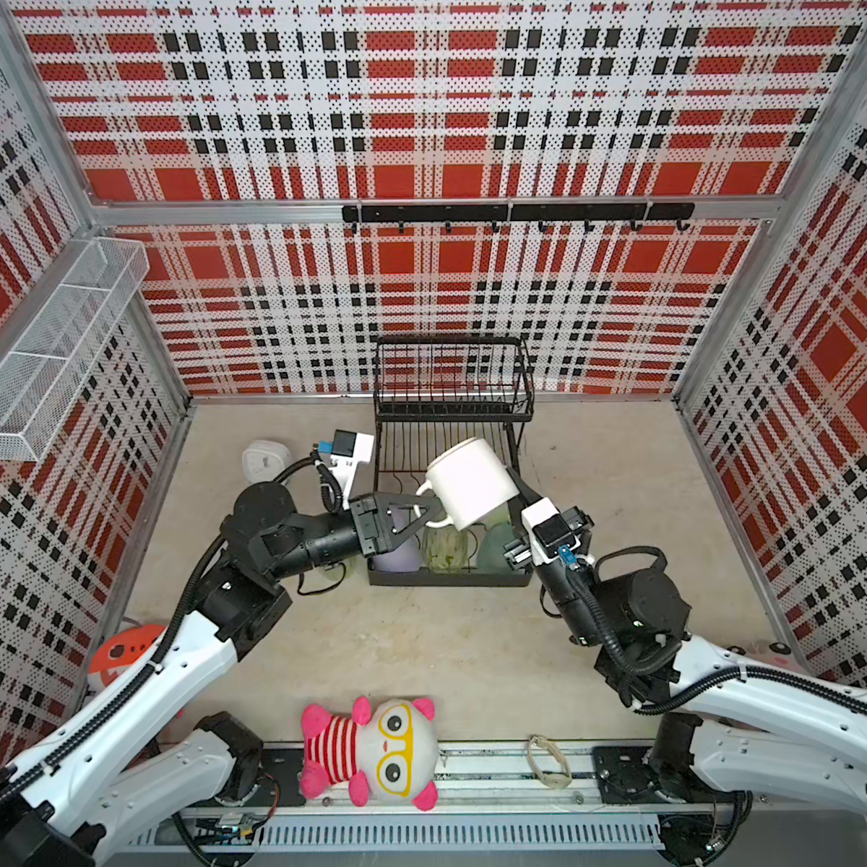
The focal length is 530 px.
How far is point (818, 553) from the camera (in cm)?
86.8
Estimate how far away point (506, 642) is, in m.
0.874
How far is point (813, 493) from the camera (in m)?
0.878
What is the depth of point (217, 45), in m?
0.744
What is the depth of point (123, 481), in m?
1.040
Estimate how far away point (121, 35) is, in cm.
73.6
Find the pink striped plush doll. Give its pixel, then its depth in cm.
(393, 753), 70.2 cm
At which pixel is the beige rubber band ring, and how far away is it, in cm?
(553, 781), 73.3 cm
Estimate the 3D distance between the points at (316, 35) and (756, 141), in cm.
69.7
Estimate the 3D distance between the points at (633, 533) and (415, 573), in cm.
43.1
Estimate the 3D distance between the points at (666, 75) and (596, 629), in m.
0.787
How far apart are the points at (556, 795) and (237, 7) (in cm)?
116.4
